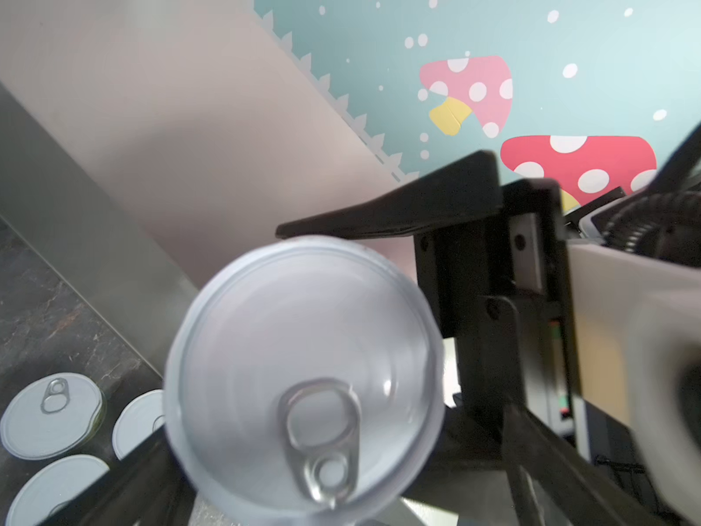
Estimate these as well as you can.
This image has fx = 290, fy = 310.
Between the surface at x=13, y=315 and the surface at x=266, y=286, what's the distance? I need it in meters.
Estimated: 0.490 m.
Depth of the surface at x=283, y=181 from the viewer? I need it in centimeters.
It's roughly 21.8 cm from the lens.
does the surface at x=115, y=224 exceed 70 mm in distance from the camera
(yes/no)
Yes
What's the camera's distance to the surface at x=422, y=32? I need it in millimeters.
It's about 551 mm away.
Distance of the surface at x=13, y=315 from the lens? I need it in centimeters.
The camera is 36.8 cm from the surface at x=13, y=315.
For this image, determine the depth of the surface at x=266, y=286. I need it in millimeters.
The depth is 78 mm.
